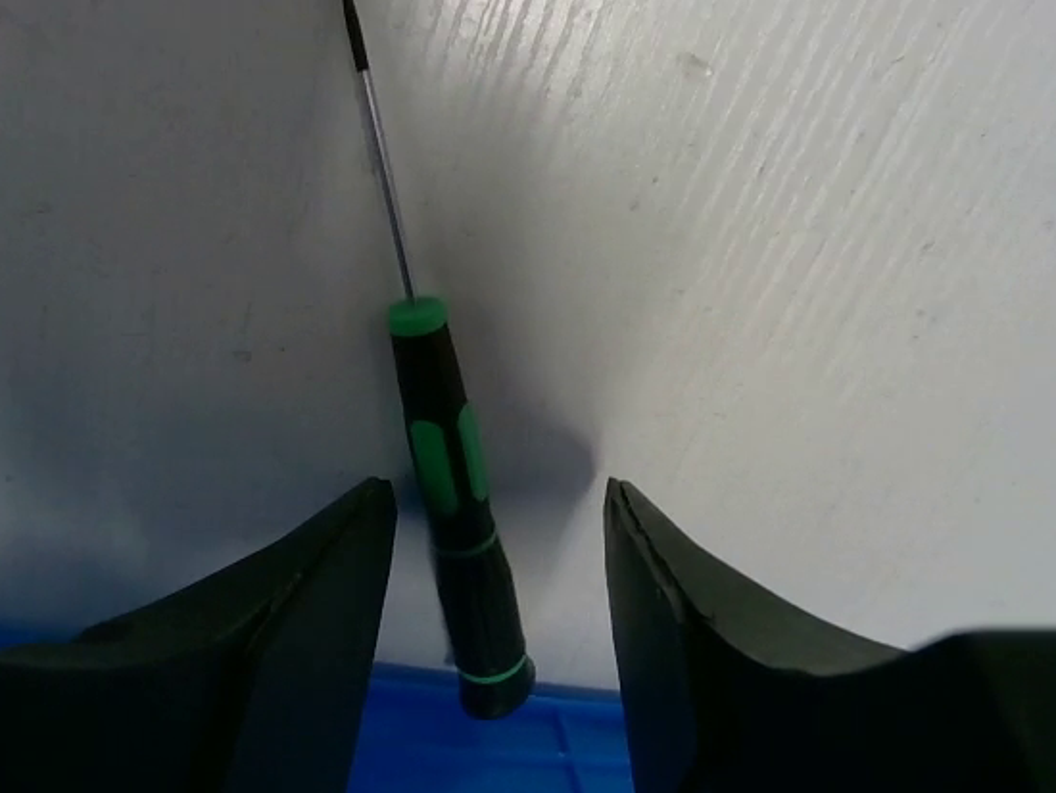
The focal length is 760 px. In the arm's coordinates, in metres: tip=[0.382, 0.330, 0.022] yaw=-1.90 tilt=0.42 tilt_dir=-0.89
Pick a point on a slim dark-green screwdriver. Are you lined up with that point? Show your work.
Slim dark-green screwdriver: at (442, 456)
Going straight down, the gripper lands at: (496, 492)
Error right in the picture ≈ -0.010 m
Error up in the picture ≈ 0.014 m
Picture right, in the arm's axes = (cos(yaw), sin(yaw)) = (cos(-1.90), sin(-1.90)) = (-0.323, -0.946)
Picture up, in the arm's axes = (-sin(yaw), cos(yaw)) = (0.946, -0.323)
Move = error right × picture right + error up × picture up = -0.010 × (-0.323, -0.946) + 0.014 × (0.946, -0.323) = (0.016, 0.005) m
Goal = tip + move = (0.382, 0.330) + (0.016, 0.005) = (0.398, 0.335) m
Distance to move = √(0.016² + 0.005²) = 0.017 m
Lined up (within 0.02 m)? 0.017 < 0.02, so yes
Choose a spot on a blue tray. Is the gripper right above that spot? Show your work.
Blue tray: at (490, 782)
Going straight down, the gripper lands at: (496, 492)
Error right in the picture ≈ -0.005 m
Error up in the picture ≈ -0.068 m
Picture right, in the arm's axes = (cos(yaw), sin(yaw)) = (cos(-1.90), sin(-1.90)) = (-0.323, -0.946)
Picture up, in the arm's axes = (-sin(yaw), cos(yaw)) = (0.946, -0.323)
Move = error right × picture right + error up × picture up = -0.005 × (-0.323, -0.946) + (-0.068) × (0.946, -0.323) = (-0.063, 0.027) m
Goal = tip + move = (0.382, 0.330) + (-0.063, 0.027) = (0.319, 0.357) m
Distance to move = √((-0.063)² + 0.027²) = 0.069 m
Lined up (within 0.02 m)? 0.069 ≥ 0.02, so no
